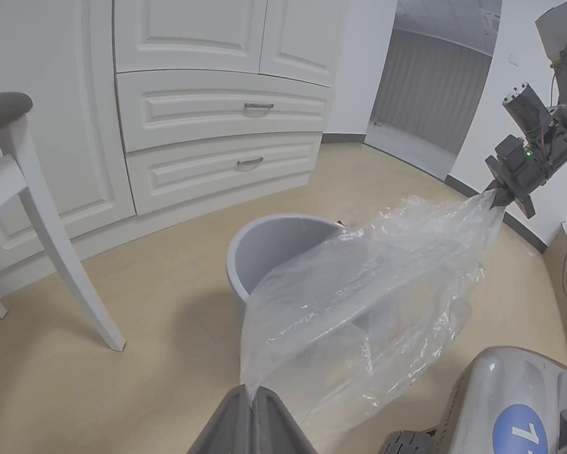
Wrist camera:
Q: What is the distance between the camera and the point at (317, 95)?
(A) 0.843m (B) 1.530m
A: A
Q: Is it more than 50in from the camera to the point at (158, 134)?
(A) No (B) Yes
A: A
